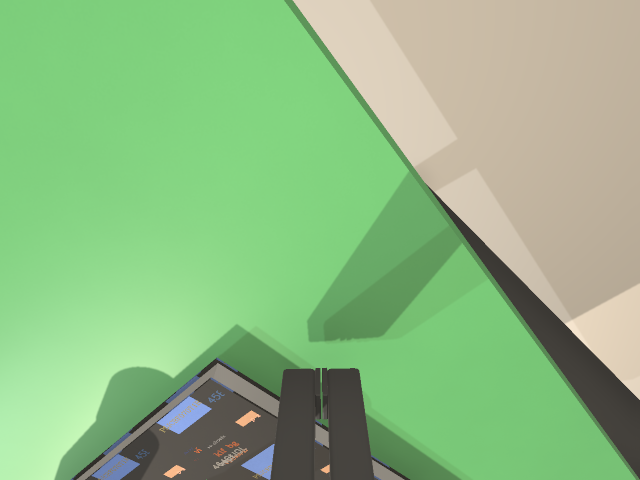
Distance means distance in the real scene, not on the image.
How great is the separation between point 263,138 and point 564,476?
0.27 metres

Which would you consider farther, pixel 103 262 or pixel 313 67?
pixel 103 262

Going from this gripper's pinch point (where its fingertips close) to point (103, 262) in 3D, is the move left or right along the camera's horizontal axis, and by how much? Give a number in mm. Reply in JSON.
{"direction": "left", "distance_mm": 83}

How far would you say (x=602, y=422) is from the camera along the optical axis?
0.28 metres

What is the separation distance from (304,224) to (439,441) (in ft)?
0.50

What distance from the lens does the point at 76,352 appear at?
15.1cm

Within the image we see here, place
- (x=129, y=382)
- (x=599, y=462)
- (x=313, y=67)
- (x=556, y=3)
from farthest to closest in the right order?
(x=556, y=3)
(x=599, y=462)
(x=129, y=382)
(x=313, y=67)

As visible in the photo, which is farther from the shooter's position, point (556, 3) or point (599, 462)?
point (556, 3)

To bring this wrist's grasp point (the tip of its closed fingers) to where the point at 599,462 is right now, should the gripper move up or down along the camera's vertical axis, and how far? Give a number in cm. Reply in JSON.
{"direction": "down", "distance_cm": 7.4}

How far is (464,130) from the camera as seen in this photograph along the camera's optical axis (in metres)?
0.85

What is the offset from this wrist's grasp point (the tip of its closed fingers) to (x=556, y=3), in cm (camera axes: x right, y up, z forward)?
(50.3, 56.4, 58.2)

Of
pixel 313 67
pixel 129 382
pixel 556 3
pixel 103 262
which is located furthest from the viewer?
pixel 556 3

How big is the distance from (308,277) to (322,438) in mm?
94

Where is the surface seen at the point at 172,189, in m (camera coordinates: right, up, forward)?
(-0.051, 0.017, 0.119)

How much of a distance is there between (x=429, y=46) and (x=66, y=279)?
0.84 m

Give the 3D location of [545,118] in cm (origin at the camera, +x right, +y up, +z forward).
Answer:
(55.2, 29.8, 84.1)

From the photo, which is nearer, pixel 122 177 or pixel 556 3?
pixel 122 177

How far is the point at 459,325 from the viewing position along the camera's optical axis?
0.501 feet

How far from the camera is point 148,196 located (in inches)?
4.71

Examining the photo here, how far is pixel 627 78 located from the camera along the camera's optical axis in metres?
0.81

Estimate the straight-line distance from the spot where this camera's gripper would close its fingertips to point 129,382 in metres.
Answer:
0.09

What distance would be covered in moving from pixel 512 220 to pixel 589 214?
0.22 meters

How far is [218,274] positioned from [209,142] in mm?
51

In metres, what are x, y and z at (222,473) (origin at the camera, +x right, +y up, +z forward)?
(-0.050, -0.120, 0.177)

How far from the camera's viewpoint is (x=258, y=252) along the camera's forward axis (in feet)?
0.43

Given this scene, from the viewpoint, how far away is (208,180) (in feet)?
0.39

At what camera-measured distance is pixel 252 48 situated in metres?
0.10
